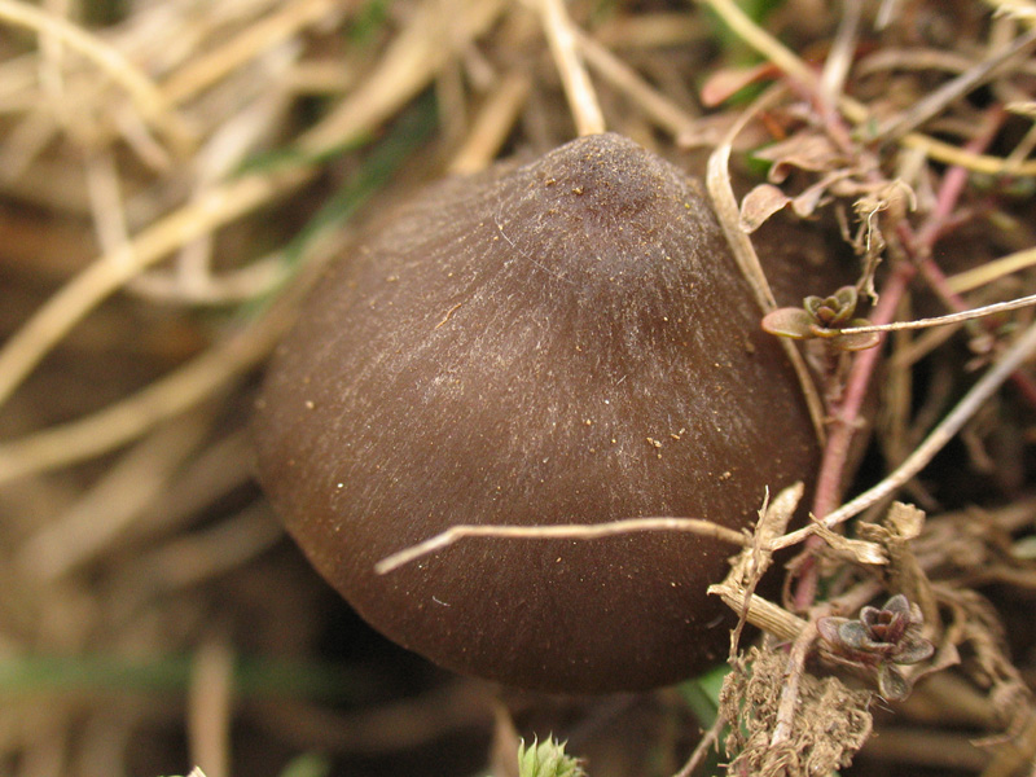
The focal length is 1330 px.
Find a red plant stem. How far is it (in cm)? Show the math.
Position in the image: (848, 427)
Endpoints: (797, 609), (900, 262)
Apparent size = sqrt((900 - 797)**2 + (609 - 262)**2) = 362 px
Actual size ~ 2.3 cm
Distance from the camera = focal length * actual size / apparent size = 1330 * 2.3 / 362 = 8.5 cm
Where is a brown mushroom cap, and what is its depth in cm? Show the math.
Position in the image: (535, 418)
Endpoints: (442, 663), (636, 146)
Apparent size = sqrt((636 - 442)**2 + (663 - 146)**2) = 552 px
Actual size ~ 3.3 cm
Distance from the camera = focal length * actual size / apparent size = 1330 * 3.3 / 552 = 8.0 cm
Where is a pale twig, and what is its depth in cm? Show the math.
Position in the image: (558, 535)
Endpoints: (374, 566), (745, 535)
Apparent size = sqrt((745 - 374)**2 + (566 - 535)**2) = 372 px
Actual size ~ 2.1 cm
Distance from the camera = focal length * actual size / apparent size = 1330 * 2.1 / 372 = 7.5 cm
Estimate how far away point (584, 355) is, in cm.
7.8
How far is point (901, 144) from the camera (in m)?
0.09
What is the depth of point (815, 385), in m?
0.08
